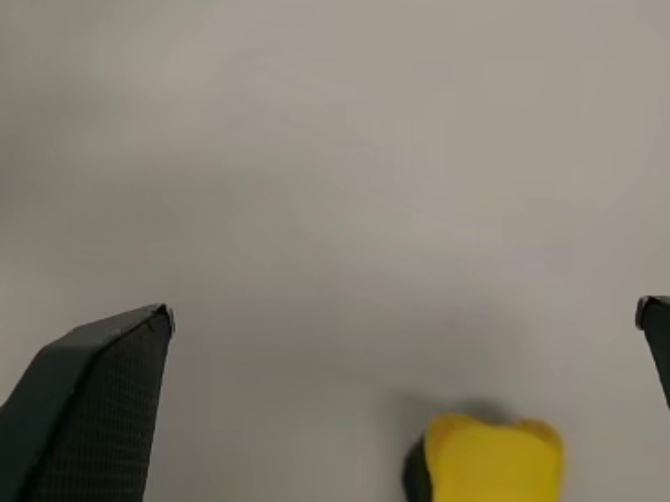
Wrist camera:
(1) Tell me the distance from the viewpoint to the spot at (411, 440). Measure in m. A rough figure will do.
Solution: Around 0.18 m.
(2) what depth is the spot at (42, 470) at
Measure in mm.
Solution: Close to 62 mm.
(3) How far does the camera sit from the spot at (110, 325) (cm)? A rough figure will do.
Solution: Its depth is about 9 cm.
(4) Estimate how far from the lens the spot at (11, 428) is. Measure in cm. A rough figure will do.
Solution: Approximately 7 cm.
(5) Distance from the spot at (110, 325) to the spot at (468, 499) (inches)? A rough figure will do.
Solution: Best guess: 4 in.
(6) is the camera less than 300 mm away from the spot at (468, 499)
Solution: yes
